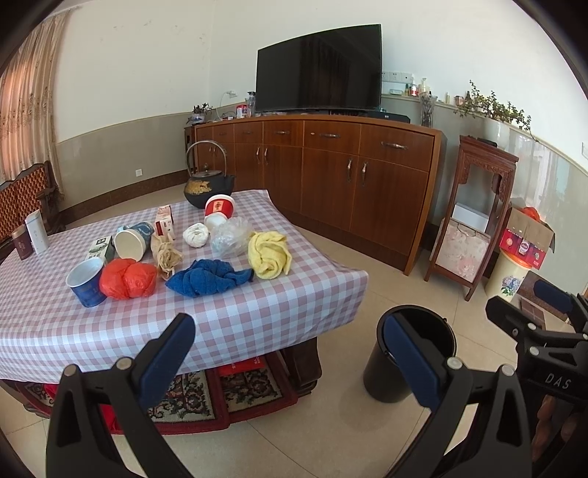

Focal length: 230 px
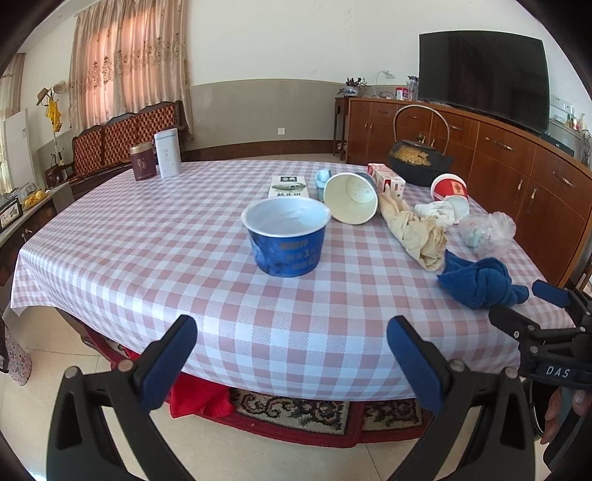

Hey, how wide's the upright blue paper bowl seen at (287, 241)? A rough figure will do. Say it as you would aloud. Seven centimetres
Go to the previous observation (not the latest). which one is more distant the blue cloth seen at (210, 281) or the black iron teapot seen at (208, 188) The black iron teapot
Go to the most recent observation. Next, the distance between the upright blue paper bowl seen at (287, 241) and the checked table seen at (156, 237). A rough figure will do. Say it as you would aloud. Twenty centimetres
